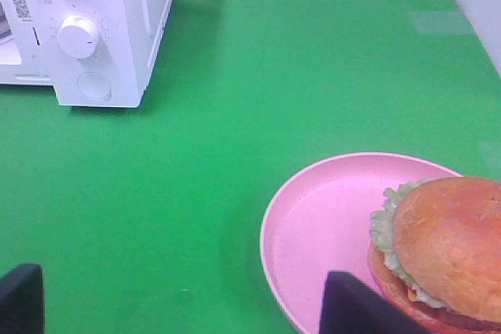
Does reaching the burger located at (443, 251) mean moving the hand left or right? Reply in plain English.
For the burger located at (443, 251), it's right.

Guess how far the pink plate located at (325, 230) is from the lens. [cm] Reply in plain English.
Estimated at 42 cm.

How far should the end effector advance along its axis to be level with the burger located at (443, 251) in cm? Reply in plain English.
The burger located at (443, 251): 17 cm.

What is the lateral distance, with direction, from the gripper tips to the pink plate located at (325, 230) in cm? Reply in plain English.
Just about 12 cm right.

